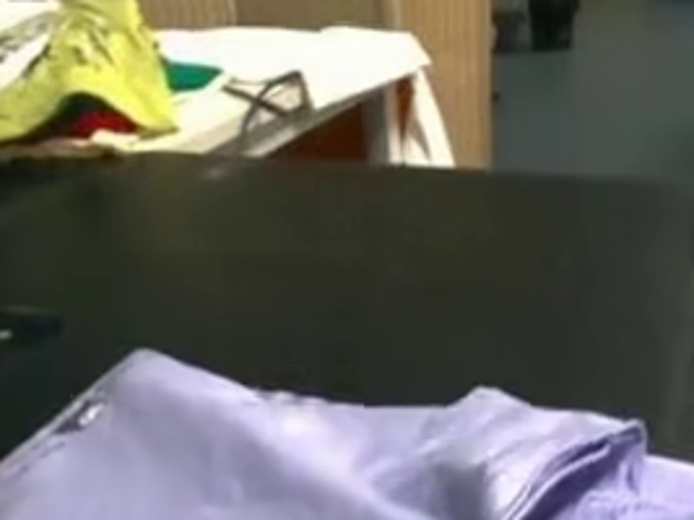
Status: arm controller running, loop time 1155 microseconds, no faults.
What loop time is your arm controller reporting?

My arm controller is reporting a loop time of 1155 microseconds.

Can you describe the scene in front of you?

A crumpled piece of lavender fabric lies in the foreground on a dark, flat surface. Behind it is a white surface with a bright yellow-green cloth piled on its left side, along with small patches of red and green. Further back there are light wood-toned panels and a grey floor area, and the picture is somewhat blurry.

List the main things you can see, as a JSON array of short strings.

["lavender fabric", "dark flat surface", "yellow-green cloth", "white surface", "green item", "red item", "wood-toned panel", "grey floor"]

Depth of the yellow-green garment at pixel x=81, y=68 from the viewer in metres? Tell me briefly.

Roughly 0.86 meters.

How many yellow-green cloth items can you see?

Just one.

